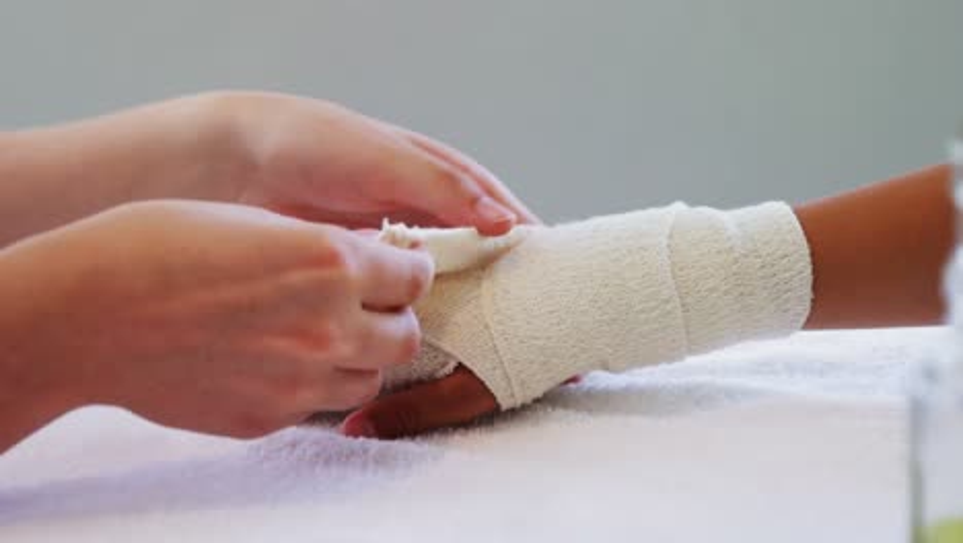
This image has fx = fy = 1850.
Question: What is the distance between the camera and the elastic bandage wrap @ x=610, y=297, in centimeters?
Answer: Looks like 88.6 centimeters.

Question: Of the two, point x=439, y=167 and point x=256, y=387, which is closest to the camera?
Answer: Point x=256, y=387 is the nearer one.

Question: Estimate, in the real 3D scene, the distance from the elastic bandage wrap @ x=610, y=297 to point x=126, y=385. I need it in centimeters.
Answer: Approximately 24.1 centimeters.

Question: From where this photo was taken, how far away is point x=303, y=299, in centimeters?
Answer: 77.4 centimeters from the camera.

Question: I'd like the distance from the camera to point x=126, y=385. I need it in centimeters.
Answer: Somewhere near 77.5 centimeters.

